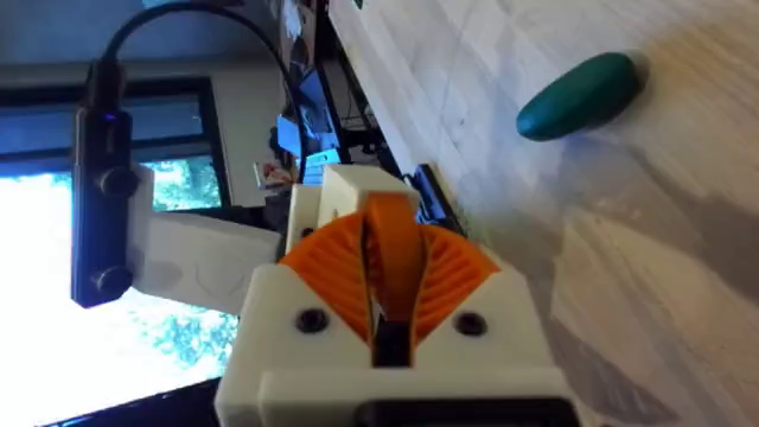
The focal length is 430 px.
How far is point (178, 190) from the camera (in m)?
3.778
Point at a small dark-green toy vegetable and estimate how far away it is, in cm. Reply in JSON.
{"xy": [580, 96], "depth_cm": 24.1}
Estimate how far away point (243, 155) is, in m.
3.929
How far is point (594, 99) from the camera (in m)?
0.238
